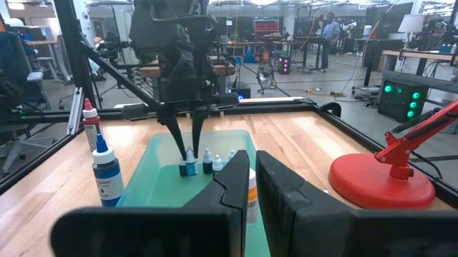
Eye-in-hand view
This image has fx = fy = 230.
### Suppose a haze effect is added that grows stronger toward the bottom of the picture; which of the tall blue bottle at pixel (105, 167) or the red-capped bottle at pixel (91, 121) looks hazier?
the tall blue bottle

### If an object at the centre and the tall blue bottle at pixel (105, 167) were listed from right to left, would the tall blue bottle at pixel (105, 167) be listed after or before the centre object?
after

